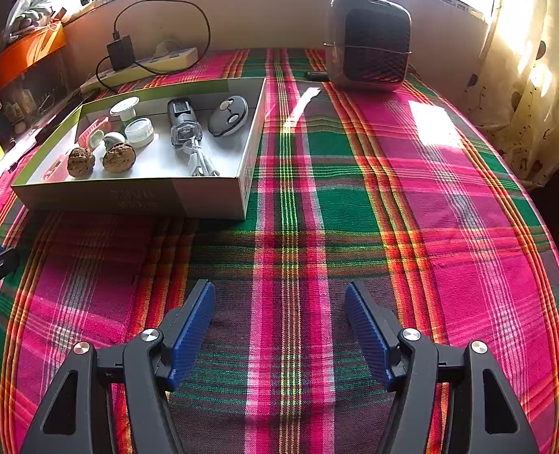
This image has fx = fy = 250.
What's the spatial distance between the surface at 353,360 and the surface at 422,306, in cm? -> ~5.0 cm
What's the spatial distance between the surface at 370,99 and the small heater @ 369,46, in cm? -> ~7.0 cm
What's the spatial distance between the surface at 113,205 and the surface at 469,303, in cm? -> ~23.8 cm
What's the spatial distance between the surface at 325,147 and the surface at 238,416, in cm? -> ~19.6 cm
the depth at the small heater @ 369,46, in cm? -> ~22.5 cm
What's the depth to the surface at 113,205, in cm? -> ~14.2 cm
